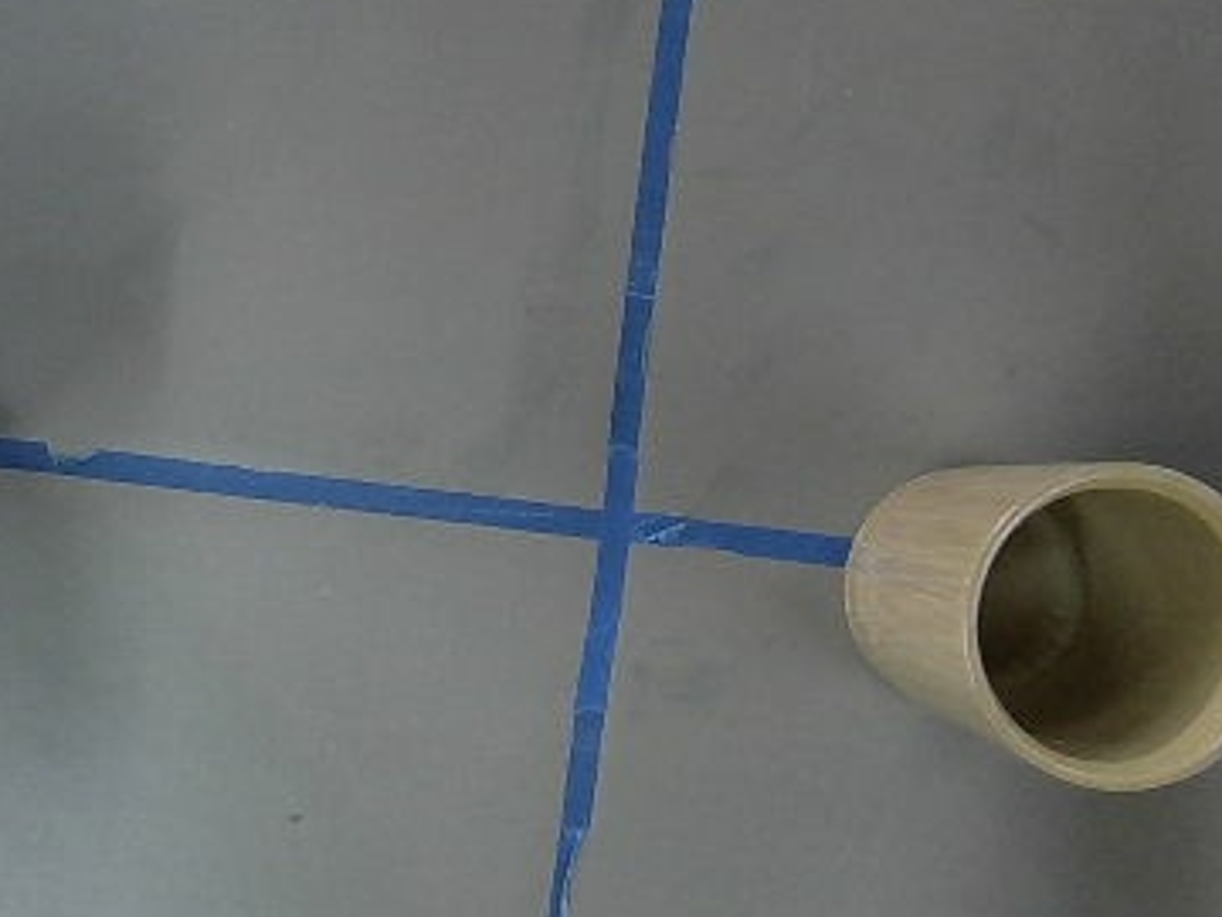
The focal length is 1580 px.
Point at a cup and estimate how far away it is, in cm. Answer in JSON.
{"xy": [1087, 613], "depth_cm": 50.5}
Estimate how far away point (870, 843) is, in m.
0.526
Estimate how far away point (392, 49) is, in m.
0.523
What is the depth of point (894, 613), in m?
0.465
